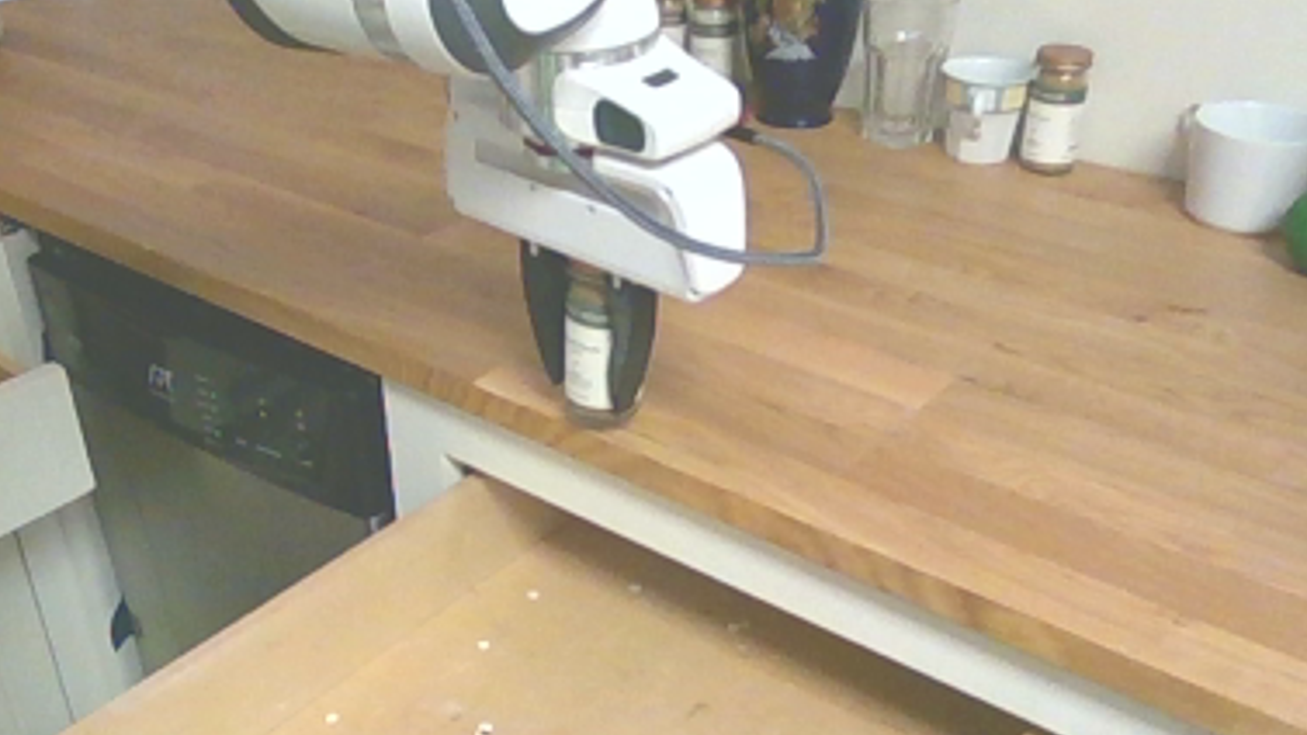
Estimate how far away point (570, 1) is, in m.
0.60
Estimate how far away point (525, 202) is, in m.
0.75
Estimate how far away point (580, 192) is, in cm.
71.9
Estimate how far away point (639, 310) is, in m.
0.75
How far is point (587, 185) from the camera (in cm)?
71.3
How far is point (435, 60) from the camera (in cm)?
58.7
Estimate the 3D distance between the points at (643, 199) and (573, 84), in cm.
6.8
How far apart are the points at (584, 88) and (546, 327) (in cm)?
17.8
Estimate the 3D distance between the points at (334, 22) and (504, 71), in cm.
8.0
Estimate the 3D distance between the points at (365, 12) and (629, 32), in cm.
14.0
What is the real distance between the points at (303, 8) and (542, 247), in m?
0.21
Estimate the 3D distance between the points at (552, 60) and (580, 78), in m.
0.02
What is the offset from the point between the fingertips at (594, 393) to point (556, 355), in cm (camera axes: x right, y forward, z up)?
-2.3, -0.6, 2.3
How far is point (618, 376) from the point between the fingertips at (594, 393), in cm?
4.5
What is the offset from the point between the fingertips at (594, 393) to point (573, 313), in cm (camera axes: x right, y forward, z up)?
-1.3, -0.8, 4.7
